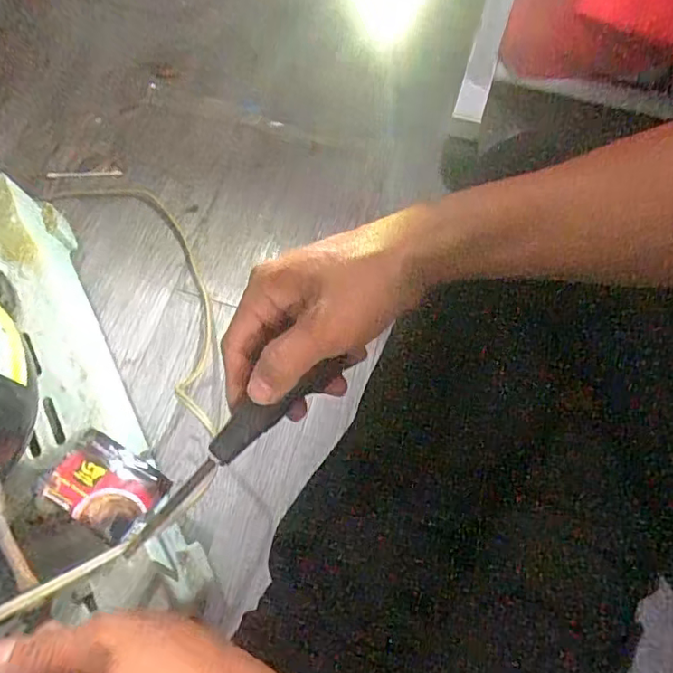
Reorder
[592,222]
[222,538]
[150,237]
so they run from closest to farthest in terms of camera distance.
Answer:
[592,222]
[222,538]
[150,237]

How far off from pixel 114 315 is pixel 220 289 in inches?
3.77

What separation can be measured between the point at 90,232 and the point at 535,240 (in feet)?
1.341

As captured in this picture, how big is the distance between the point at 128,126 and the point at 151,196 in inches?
4.11

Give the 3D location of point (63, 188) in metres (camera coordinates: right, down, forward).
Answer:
(-0.265, -0.144, 0.562)

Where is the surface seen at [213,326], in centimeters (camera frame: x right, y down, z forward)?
(-10.7, -0.9, 50.4)

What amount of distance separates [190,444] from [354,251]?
26.3cm

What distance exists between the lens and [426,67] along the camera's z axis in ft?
1.993

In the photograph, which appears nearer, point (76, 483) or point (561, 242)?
point (561, 242)

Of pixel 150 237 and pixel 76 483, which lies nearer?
pixel 76 483

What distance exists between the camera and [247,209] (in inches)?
21.77

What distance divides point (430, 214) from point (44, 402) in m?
0.307

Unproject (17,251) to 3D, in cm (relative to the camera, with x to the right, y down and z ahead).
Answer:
(-25.0, -6.6, 45.3)

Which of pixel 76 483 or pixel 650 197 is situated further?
pixel 76 483

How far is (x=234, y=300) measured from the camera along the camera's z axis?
1.723 ft

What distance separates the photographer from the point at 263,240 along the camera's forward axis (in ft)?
1.807

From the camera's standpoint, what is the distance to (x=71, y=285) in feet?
1.637

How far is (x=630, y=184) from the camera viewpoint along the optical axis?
30.9cm

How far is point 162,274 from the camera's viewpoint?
0.528 metres

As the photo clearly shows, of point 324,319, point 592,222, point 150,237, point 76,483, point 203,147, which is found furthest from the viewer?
point 203,147

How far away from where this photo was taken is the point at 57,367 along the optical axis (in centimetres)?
42.5

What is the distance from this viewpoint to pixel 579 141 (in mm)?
592

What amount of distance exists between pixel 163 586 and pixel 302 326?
0.670 feet
